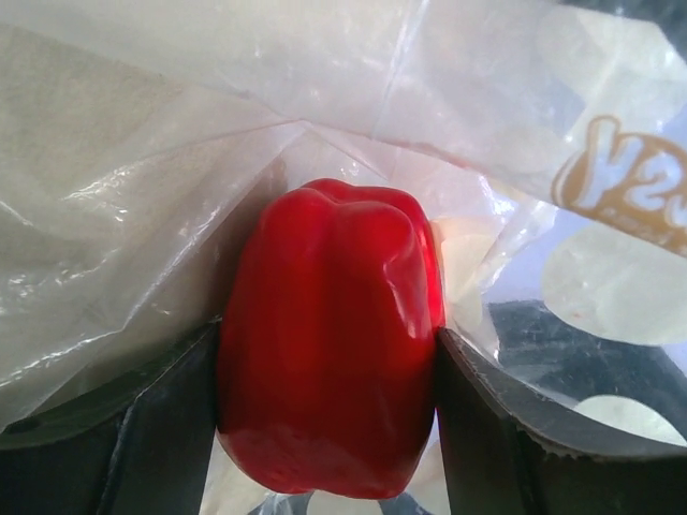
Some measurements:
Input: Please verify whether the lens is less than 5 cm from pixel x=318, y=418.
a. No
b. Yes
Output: a. No
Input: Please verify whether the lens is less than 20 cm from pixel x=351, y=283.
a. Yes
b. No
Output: a. Yes
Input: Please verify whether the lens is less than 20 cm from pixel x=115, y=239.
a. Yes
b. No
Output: a. Yes
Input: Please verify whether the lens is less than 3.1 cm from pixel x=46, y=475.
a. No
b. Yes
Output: a. No
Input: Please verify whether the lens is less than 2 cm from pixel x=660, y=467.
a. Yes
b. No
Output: b. No
